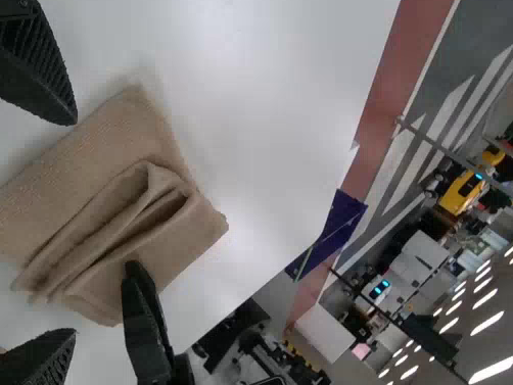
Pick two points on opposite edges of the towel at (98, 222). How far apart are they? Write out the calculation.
Physical size: about 18.8 cm
Edge pixels: (17, 288), (181, 157)
Size in pixels = sqrt((181 - 17)^2 + (288 - 157)^2) = 210 px
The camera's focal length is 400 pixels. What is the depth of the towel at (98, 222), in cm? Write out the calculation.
Distance = focal length * physical size / size in pixels = 400 * 18.8 / 210 = 35.8 cm
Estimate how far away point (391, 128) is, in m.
3.64
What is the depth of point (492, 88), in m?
5.14
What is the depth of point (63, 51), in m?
0.26
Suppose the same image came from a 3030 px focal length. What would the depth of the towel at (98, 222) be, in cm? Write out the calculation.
Distance = focal length * physical size / size in pixels = 3030 * 18.8 / 210 = 271.3 cm
